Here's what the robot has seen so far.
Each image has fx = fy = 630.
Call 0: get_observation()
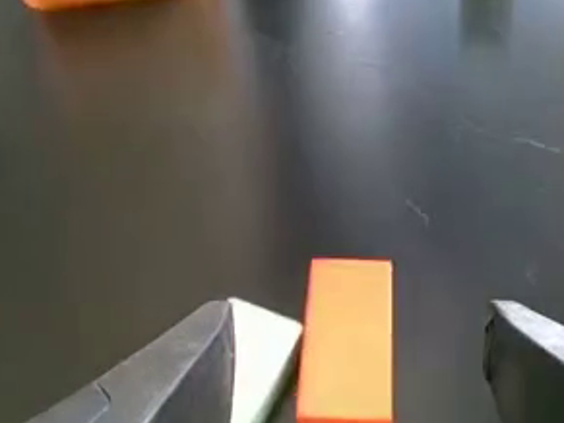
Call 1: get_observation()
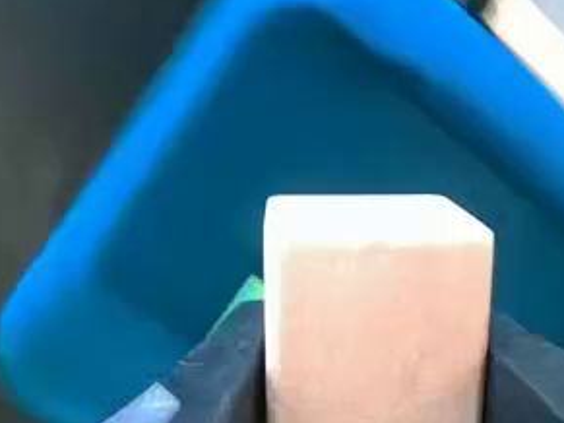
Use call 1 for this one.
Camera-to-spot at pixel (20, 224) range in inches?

Close to 7.8 inches.

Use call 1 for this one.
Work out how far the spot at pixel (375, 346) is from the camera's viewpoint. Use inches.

I'd estimate 3.3 inches.

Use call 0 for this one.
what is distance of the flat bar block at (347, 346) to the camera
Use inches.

8.1 inches.

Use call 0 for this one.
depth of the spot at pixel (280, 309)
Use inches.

Estimated at 9.4 inches.

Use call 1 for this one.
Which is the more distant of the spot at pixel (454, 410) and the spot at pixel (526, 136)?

The spot at pixel (526, 136) is the farther one.

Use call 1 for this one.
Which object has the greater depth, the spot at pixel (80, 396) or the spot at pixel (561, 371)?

The more distant is the spot at pixel (80, 396).

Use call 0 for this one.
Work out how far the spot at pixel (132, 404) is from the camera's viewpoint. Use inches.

It's 2.7 inches away.

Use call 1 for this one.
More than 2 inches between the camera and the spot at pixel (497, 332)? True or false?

true

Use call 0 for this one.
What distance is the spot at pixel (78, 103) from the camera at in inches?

About 13.2 inches.

